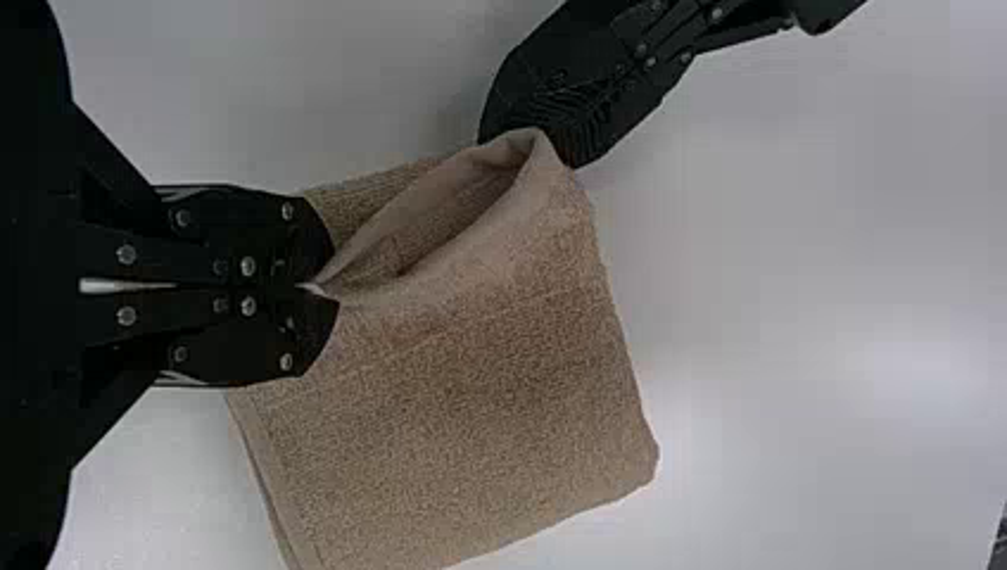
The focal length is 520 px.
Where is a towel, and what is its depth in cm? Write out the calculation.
Position in the image: (457, 433)
Edge pixels: (236, 418), (613, 311)
Apparent size = √((613 - 236)² + (418 - 311)²) = 392 px
Actual size ≈ 17.8 cm
Distance from the camera = focal length × actual size / apparent size = 520 × 17.8 / 392 = 23.6 cm
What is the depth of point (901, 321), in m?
0.387
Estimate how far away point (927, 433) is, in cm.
43.8
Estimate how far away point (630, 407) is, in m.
0.248
